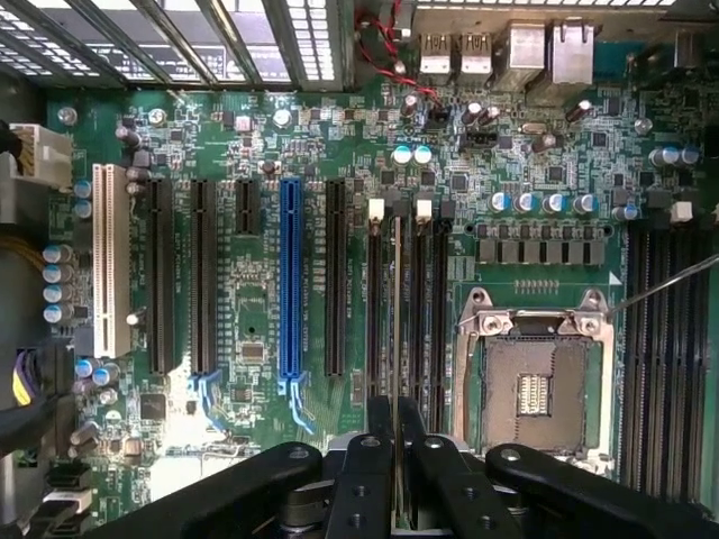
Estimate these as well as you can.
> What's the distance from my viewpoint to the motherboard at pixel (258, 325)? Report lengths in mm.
roughly 210mm
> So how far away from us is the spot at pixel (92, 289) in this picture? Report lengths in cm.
roughly 20.7cm
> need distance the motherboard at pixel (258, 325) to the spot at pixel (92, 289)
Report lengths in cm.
roughly 8.0cm
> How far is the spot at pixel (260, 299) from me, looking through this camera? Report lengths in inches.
roughly 8.3in
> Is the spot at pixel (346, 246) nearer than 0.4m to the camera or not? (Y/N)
Y
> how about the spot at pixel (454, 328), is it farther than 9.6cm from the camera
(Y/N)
Y
